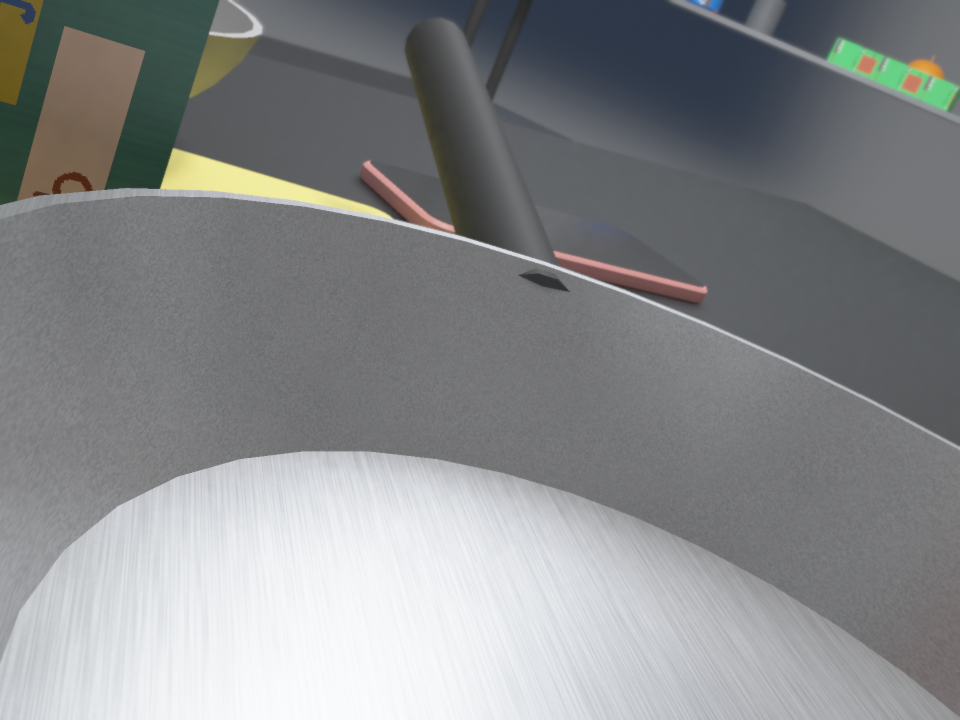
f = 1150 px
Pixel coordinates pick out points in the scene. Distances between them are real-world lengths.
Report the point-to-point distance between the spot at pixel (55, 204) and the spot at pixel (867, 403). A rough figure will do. 179mm
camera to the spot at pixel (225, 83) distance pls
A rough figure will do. 551mm
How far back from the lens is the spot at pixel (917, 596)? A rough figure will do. 242mm
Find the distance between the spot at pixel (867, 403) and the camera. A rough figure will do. 260mm
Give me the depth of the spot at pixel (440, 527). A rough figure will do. 215mm
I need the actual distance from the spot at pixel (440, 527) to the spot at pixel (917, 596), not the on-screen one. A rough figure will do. 105mm
